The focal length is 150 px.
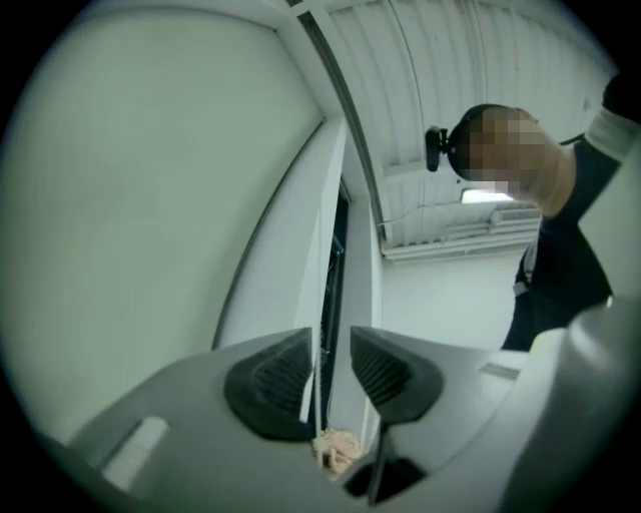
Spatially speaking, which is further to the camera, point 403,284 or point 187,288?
point 403,284

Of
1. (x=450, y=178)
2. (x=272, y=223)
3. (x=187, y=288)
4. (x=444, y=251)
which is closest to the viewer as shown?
(x=187, y=288)

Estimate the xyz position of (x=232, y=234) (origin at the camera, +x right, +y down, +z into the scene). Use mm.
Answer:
(-205, -44, 300)

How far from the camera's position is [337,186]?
483 mm

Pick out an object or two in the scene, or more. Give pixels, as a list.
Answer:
- thin cord (317, 391)

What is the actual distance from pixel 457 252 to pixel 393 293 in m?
1.246

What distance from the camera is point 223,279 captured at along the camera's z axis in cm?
27.5

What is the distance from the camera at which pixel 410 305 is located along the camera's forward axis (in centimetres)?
195.0

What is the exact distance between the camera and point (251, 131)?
32.9 cm

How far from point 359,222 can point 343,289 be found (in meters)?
0.610

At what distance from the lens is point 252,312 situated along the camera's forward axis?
0.261 metres

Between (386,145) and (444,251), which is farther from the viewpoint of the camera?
(444,251)

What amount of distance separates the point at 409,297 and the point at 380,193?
60.33 inches

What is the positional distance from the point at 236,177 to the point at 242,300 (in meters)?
0.280

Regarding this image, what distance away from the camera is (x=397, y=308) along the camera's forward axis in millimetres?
2006

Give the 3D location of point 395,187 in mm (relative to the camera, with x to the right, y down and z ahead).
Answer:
(808, -779, 1568)

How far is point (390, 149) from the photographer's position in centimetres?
120.5

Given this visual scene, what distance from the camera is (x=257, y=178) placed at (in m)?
0.364
